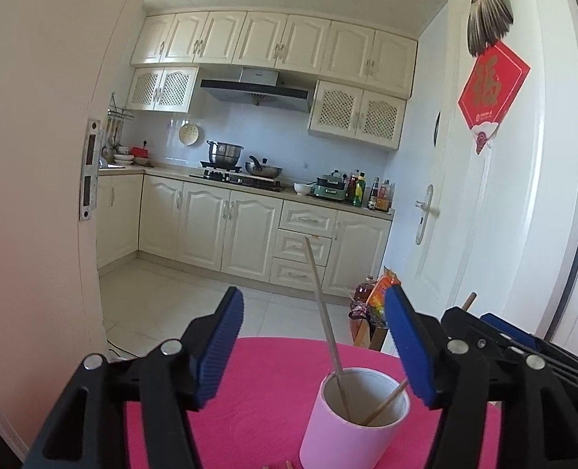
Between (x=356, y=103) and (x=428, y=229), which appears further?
(x=356, y=103)

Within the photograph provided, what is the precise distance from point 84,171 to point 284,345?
0.395 m

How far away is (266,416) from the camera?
0.277 metres

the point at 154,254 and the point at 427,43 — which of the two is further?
the point at 154,254

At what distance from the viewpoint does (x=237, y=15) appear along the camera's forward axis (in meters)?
1.873

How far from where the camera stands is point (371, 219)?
1999mm

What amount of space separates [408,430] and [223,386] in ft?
0.767

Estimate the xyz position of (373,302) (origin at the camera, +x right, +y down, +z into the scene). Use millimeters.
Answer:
(520, 432, 1687)

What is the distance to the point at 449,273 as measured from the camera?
76.7cm

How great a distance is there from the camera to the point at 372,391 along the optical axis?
0.742ft

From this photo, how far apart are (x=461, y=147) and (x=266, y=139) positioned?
1.877 m

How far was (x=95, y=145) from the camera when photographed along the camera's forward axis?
0.320 metres

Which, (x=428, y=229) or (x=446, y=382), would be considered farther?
(x=428, y=229)

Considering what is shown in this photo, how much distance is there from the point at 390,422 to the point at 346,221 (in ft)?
6.176

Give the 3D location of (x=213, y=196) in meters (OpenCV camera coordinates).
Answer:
(-0.574, -0.282, 2.088)

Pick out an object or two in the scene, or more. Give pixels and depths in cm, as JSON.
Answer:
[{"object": "small condiment bottles", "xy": [370, 190], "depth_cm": 221.0}, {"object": "cup", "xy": [352, 427], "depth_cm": 17.1}]

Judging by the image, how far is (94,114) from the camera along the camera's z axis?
0.969 ft

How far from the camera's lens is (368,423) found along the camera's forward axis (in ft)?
0.668
